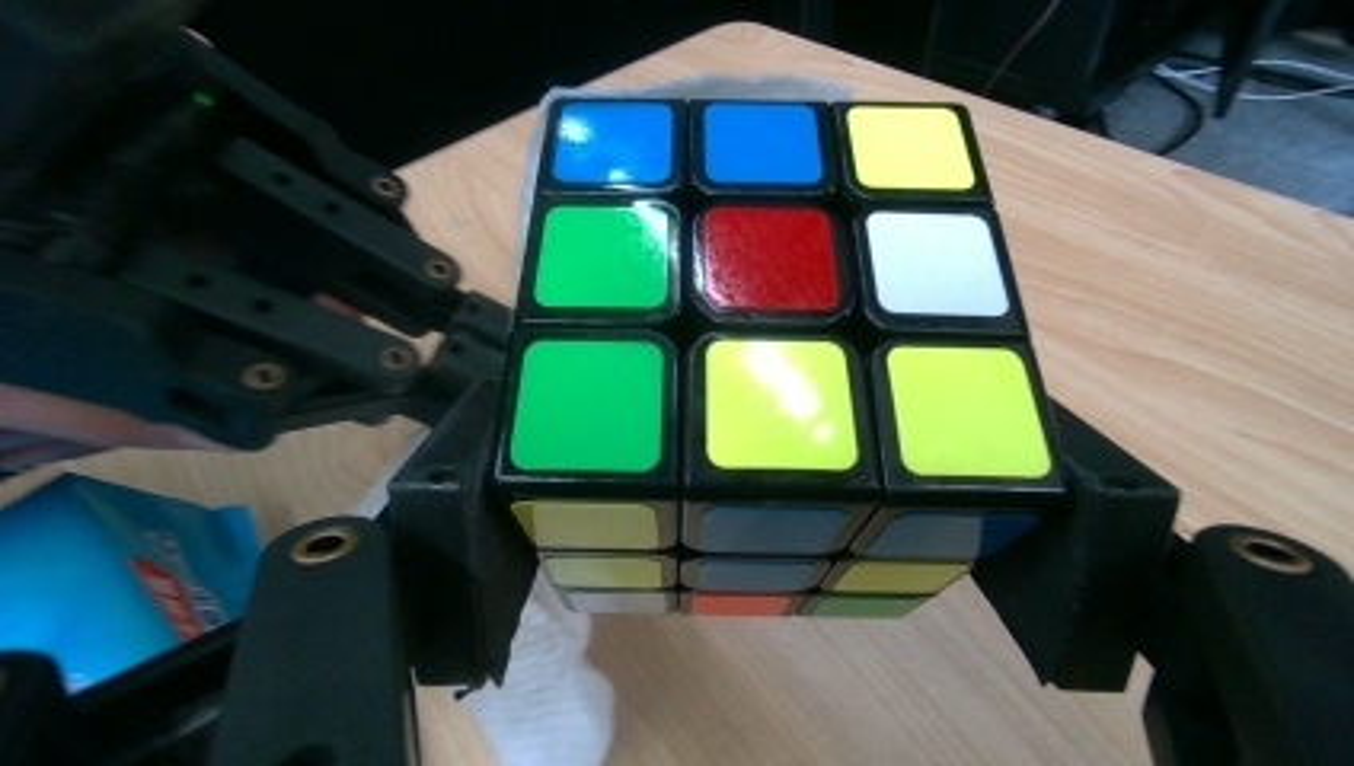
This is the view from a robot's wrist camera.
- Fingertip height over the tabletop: 112 mm
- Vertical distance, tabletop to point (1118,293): 0 mm
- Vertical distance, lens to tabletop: 200 mm
